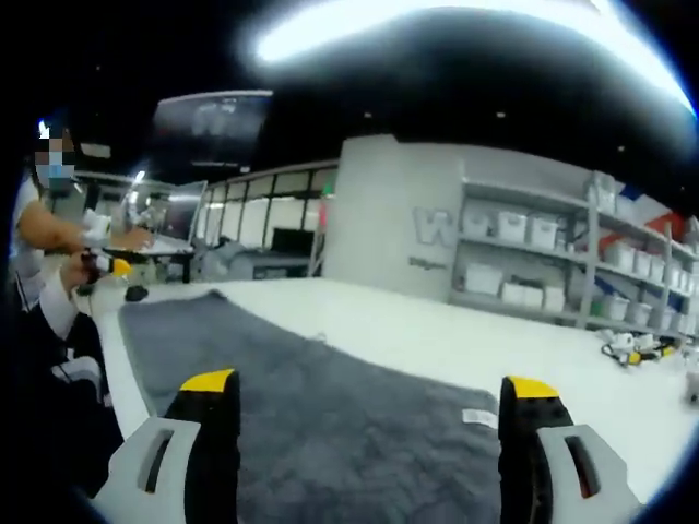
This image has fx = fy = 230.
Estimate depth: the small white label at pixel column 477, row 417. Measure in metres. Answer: 0.237 m.
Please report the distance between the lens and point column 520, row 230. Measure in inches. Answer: 68.7 in.
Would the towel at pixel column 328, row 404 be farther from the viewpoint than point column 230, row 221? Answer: No.
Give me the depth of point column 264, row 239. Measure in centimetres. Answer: 428.4 cm.
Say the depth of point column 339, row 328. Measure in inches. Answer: 21.9 in.
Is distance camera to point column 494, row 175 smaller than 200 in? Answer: Yes.
